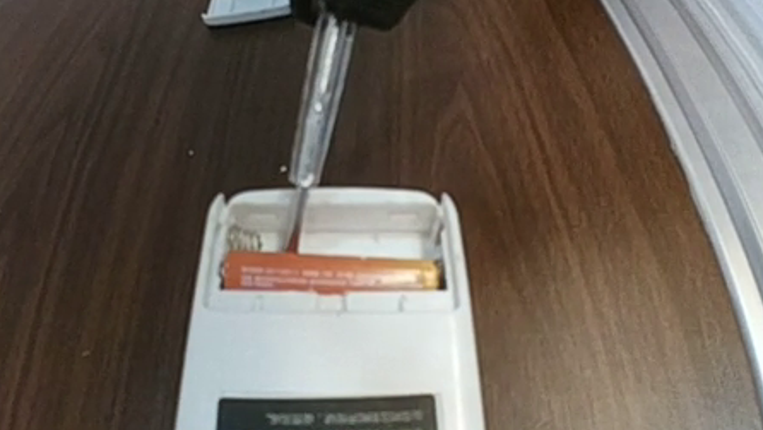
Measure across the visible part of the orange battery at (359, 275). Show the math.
Actual size: about 4.3 cm
Endpoints: (225, 269), (440, 280)
Apparent size = sqrt((440 - 225)^2 + (280 - 269)^2) = 215 px
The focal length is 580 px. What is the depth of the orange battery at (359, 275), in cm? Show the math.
Depth = focal length * actual size / apparent size = 580 * 4.3 / 215 = 11.6 cm
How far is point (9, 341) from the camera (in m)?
0.18
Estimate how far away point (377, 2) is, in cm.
10.9
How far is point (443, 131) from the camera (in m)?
0.22
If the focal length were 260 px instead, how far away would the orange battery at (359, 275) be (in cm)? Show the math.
Depth = focal length * actual size / apparent size = 260 * 4.3 / 215 = 5.2 cm
